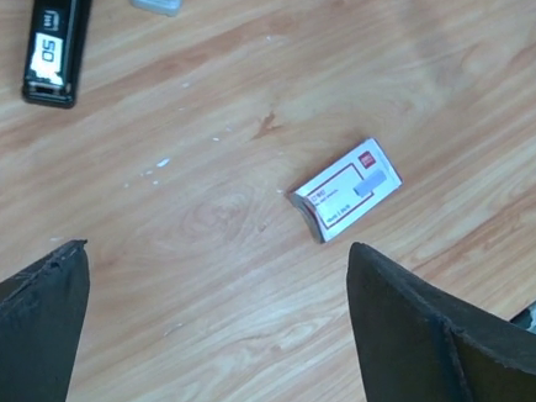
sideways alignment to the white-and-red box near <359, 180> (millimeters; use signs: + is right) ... +92
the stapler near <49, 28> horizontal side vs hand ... left
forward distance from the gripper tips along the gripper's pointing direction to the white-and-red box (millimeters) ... 148
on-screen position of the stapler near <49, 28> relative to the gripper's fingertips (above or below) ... above
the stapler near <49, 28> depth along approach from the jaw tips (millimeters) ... 171
